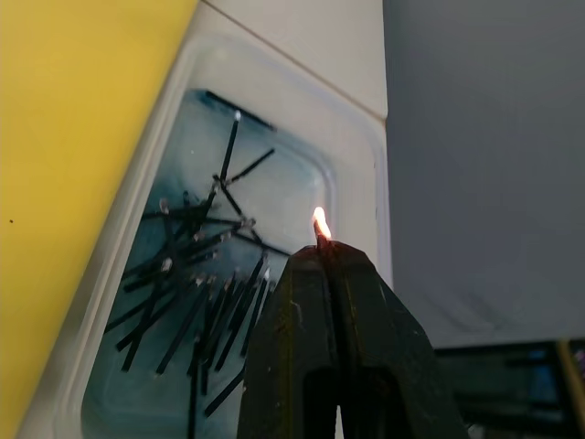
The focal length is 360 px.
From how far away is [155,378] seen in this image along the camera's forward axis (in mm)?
164

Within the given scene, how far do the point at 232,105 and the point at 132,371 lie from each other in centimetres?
16.4

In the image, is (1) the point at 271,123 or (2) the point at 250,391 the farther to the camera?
(1) the point at 271,123

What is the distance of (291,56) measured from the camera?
0.312 meters

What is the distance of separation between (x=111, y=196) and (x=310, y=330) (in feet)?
0.452

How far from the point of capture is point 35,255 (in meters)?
0.140

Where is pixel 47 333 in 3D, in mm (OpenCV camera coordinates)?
(-96, 45, 134)

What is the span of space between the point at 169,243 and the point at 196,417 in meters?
0.085

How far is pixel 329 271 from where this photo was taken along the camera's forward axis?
8.2cm

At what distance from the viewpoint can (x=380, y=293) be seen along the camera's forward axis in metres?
0.072

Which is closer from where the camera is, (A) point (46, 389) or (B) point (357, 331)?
(B) point (357, 331)

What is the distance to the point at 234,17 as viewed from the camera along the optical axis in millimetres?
277

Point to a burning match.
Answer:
(320,229)

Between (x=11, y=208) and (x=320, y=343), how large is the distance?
0.142 m

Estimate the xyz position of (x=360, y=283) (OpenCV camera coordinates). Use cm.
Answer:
(1.3, 1.4, 7.3)

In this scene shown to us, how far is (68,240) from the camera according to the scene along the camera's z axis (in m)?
0.148

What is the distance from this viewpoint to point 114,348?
0.157 metres
